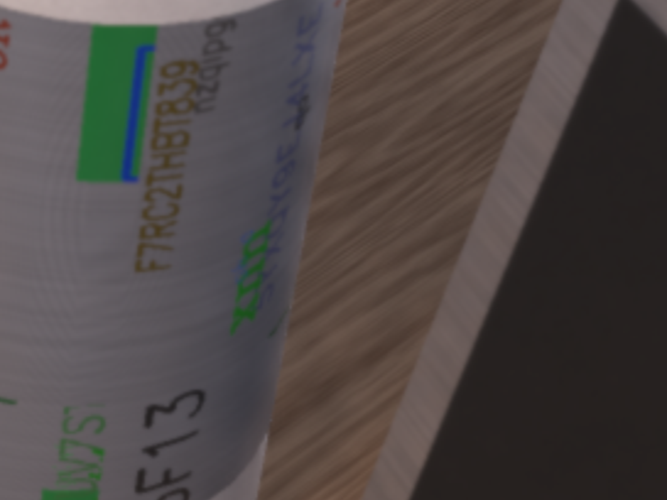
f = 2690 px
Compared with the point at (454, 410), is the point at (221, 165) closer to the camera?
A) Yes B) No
B

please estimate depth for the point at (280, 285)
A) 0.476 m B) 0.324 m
A

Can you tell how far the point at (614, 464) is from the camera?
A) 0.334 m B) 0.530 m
A

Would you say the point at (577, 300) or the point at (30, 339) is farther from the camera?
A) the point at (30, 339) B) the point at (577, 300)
A

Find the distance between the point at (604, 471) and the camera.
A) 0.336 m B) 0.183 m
A

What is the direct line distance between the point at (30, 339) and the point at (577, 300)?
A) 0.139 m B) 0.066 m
A

